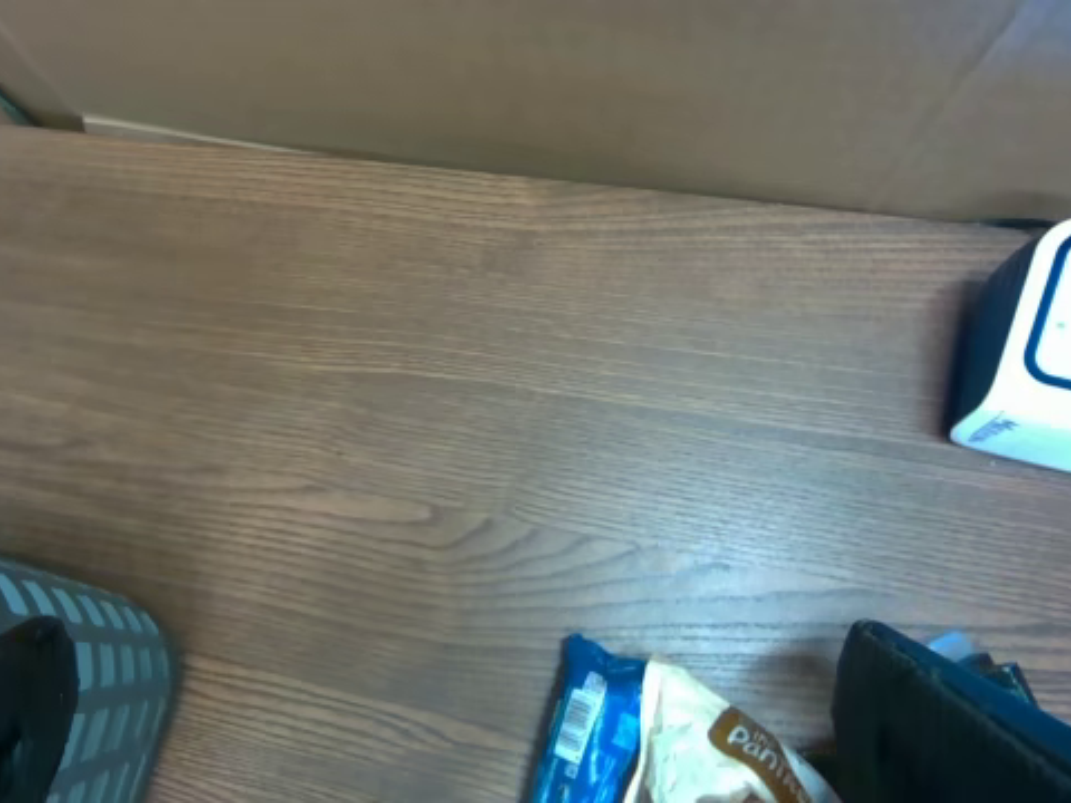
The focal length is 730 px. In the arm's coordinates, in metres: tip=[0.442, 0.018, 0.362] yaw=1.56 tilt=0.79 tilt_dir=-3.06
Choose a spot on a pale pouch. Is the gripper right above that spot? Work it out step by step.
Pale pouch: pixel (715, 759)
Going straight down, the gripper lands at: (501, 653)
Gap right in the image ≈ 0.115 m
Gap up in the image ≈ -0.054 m
Image right, in the arm's axes = (cos(yaw), sin(yaw)) = (cos(1.56), sin(1.56)) = (0.011, 1.000)
Image up, in the arm's axes = (-sin(yaw), cos(yaw)) = (-1.000, 0.011)
Move = gap right · image right + gap up · image up = 0.115 · (0.011, 1.000) + (-0.054) · (-1.000, 0.011) = (0.055, 0.114) m
New position = tip + move = (0.442, 0.018) + (0.055, 0.114) = (0.497, 0.132) m
Distance to move = √(0.055² + 0.114²) = 0.127 m
Lined up (within 0.02 m)? 0.127 ≥ 0.02, so no
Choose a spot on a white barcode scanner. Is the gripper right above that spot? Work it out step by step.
White barcode scanner: pixel (1056, 371)
Going straight down, the gripper lands at: (501, 653)
Gap right in the image ≈ 0.304 m
Gap up in the image ≈ 0.146 m
Image right, in the arm's axes = (cos(yaw), sin(yaw)) = (cos(1.56), sin(1.56)) = (0.011, 1.000)
Image up, in the arm's axes = (-sin(yaw), cos(yaw)) = (-1.000, 0.011)
Move = gap right · image right + gap up · image up = 0.304 · (0.011, 1.000) + 0.146 · (-1.000, 0.011) = (-0.143, 0.306) m
New position = tip + move = (0.442, 0.018) + (-0.143, 0.306) = (0.299, 0.324) m
Distance to move = √((-0.143)² + 0.306²) = 0.338 m
Lined up (within 0.02 m)? 0.338 ≥ 0.02, so no
